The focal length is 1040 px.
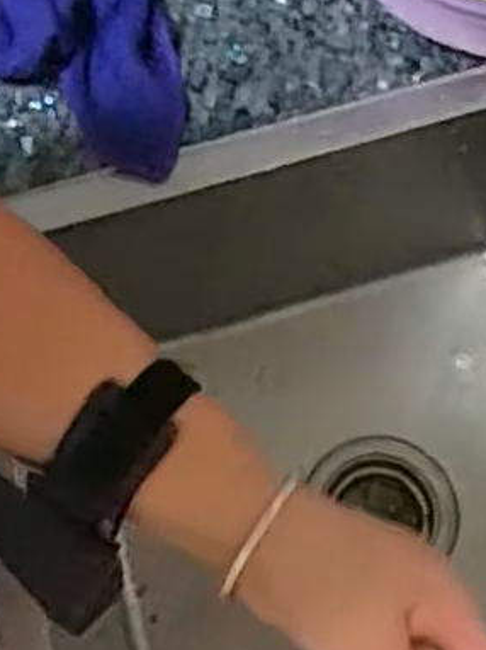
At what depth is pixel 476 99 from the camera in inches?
24.15

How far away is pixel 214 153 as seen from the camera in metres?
0.608

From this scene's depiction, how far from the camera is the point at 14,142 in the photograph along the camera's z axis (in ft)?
2.023

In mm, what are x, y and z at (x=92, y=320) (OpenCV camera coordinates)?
(-59, -2, 418)

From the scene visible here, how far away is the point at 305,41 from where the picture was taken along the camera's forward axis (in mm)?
631

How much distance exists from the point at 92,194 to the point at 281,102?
12.6 centimetres

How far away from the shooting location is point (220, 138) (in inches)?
24.00

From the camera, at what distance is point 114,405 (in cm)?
41.4

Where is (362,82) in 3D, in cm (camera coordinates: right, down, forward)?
(7.2, -14.7, 61.7)

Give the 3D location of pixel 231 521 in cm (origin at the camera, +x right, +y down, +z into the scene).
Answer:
(-0.4, 7.3, 40.2)

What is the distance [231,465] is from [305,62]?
310mm

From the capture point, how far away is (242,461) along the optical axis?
15.94 inches

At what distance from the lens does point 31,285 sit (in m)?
0.418

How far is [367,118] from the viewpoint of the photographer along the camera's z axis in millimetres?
605
